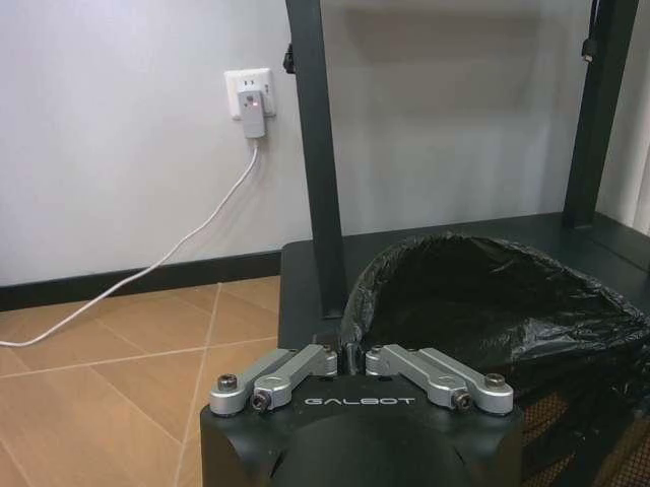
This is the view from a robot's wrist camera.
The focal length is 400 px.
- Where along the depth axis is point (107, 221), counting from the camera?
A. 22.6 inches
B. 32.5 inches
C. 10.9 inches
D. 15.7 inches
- B.
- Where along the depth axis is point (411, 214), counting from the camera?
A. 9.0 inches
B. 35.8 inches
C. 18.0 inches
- B.
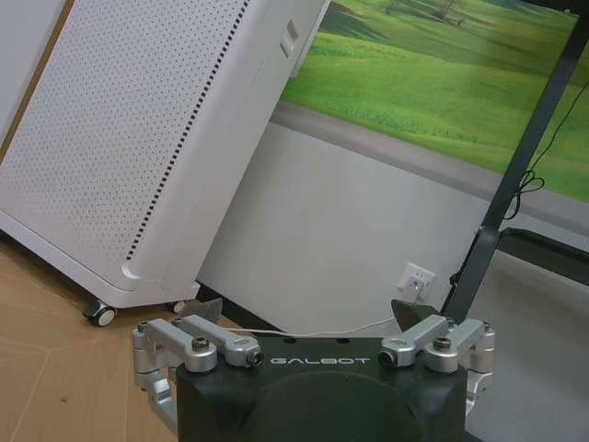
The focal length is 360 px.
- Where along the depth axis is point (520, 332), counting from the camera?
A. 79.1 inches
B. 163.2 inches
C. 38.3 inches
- C.
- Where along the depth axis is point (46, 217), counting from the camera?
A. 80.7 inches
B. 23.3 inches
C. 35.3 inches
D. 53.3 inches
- C.
